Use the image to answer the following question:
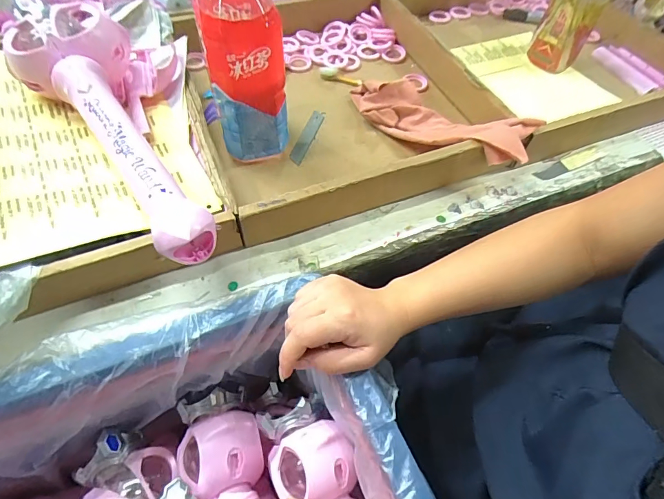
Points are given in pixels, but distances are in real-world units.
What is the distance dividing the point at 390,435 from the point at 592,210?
25.1 centimetres

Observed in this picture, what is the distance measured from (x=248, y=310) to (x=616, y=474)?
0.27 metres

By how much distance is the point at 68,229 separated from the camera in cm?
34.4

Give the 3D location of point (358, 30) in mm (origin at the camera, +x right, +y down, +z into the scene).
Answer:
(43, -351, 636)

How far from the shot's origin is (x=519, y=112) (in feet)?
2.05

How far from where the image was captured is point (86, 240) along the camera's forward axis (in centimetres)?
34.2

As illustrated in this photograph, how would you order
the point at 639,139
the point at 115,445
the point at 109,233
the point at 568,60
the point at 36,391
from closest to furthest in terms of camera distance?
the point at 36,391
the point at 109,233
the point at 115,445
the point at 639,139
the point at 568,60

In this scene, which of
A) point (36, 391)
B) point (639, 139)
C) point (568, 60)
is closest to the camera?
point (36, 391)

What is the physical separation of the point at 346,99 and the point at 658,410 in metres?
0.48

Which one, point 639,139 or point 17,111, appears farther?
point 639,139

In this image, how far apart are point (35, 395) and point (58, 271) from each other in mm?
98

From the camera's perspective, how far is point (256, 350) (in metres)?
0.39

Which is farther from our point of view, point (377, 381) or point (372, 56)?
point (372, 56)

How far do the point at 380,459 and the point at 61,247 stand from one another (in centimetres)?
31.1

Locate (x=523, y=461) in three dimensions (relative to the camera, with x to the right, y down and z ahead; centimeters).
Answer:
(16.4, 18.1, 33.8)

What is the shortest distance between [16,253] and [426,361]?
0.44 meters

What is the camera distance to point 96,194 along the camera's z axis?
376 millimetres

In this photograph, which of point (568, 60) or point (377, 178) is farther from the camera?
point (568, 60)

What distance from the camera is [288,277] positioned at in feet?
1.29

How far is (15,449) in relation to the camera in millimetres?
338

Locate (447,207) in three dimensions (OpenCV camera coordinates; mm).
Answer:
(135, -49, 462)

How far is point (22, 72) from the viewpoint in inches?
16.01

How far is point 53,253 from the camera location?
331 mm
